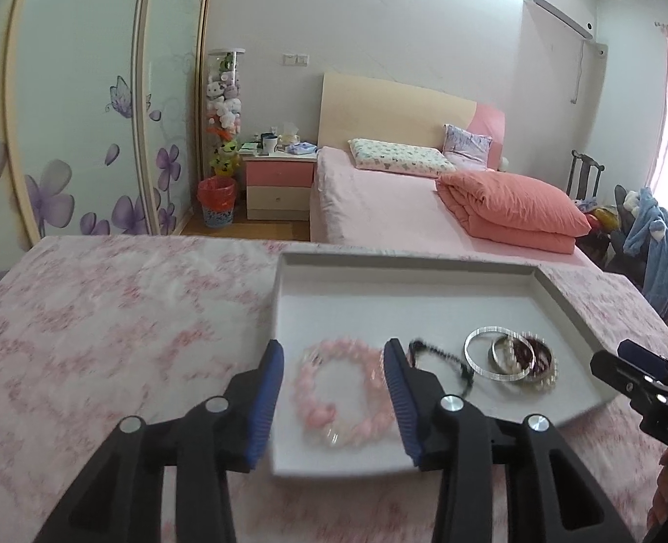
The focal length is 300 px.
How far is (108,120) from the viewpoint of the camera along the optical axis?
839mm

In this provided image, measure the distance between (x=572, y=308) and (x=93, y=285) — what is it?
0.55 m

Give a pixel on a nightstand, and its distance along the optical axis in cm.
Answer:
(280,186), 186.4 cm

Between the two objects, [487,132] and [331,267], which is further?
[487,132]

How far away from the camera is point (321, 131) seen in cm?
193.8

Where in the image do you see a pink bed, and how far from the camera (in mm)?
(409, 201), 1382 mm

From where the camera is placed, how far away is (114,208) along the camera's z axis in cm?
102.1

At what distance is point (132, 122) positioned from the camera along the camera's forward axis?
102.6cm

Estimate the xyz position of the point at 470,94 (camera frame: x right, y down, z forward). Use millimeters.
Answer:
(1071, -1393, 1877)

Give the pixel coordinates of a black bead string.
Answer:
(443, 357)

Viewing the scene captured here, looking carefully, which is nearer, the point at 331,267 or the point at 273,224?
the point at 331,267

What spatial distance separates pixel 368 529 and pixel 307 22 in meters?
2.34

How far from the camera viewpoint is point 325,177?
61.12 inches

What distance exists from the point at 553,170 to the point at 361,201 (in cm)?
235.8

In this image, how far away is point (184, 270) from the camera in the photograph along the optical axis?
30.2 centimetres

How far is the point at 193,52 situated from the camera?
4.705ft

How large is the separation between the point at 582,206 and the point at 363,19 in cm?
218.2

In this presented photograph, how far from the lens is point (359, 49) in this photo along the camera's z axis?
1.68 m

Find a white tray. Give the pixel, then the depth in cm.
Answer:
(414, 293), 30.6 cm

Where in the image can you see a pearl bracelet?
(538, 359)

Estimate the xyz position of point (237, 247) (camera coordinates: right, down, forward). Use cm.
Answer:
(-11.7, -3.0, 35.1)

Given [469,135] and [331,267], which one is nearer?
[331,267]
